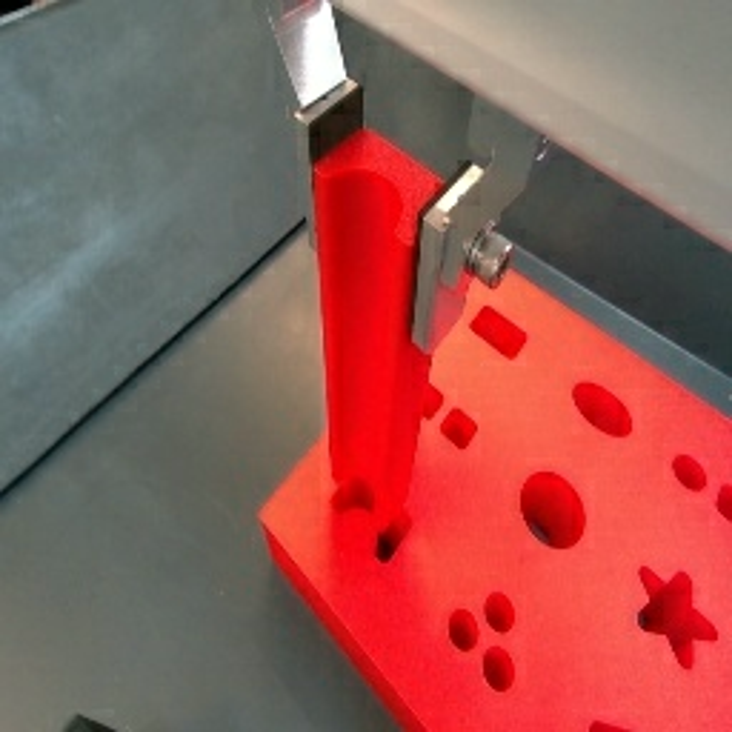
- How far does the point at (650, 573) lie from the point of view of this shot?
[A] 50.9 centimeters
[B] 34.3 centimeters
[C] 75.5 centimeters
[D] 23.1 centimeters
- [D] 23.1 centimeters
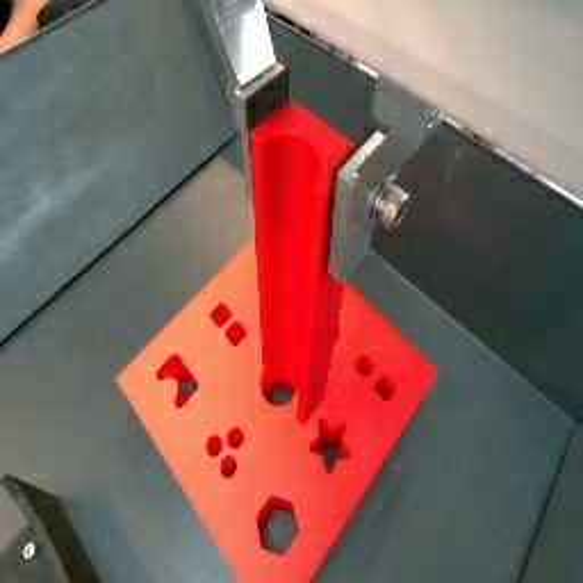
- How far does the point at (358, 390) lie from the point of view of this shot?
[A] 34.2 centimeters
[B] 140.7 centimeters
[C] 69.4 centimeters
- [A] 34.2 centimeters
